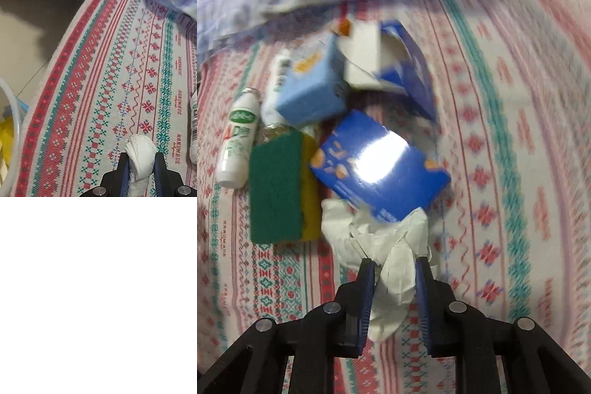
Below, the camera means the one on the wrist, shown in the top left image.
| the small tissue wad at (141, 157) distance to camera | 9.8 cm |
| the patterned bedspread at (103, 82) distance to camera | 22.8 cm |
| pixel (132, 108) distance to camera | 22.4 cm |
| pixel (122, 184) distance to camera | 7.5 cm |
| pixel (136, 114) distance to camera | 22.2 cm |
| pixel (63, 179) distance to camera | 17.0 cm |
